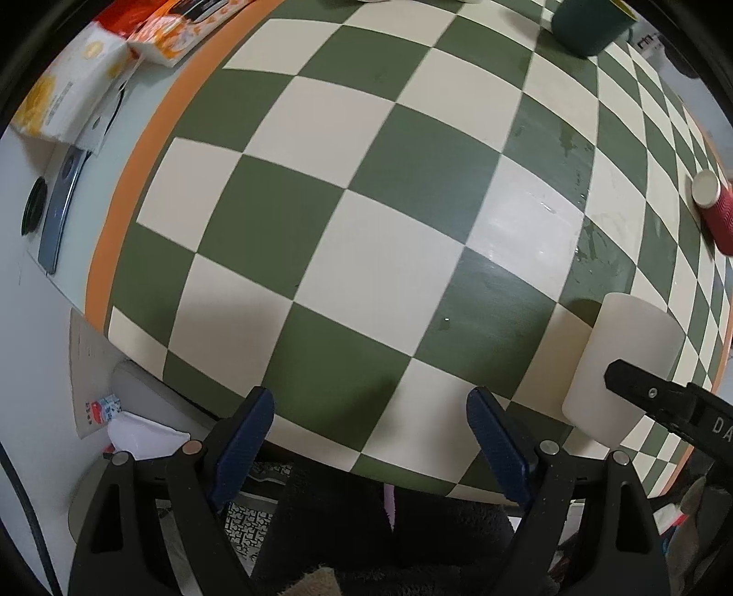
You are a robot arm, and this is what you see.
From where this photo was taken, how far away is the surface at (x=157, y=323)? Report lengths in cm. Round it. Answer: 17cm
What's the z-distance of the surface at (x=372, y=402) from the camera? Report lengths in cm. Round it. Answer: 17cm
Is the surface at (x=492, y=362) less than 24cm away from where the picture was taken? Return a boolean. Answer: true
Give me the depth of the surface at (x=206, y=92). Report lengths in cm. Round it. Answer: 15cm
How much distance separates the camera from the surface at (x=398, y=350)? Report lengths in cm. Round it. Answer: 17cm
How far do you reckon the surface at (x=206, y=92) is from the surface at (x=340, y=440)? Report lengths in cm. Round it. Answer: 29cm
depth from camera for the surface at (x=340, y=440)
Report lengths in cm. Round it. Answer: 17cm
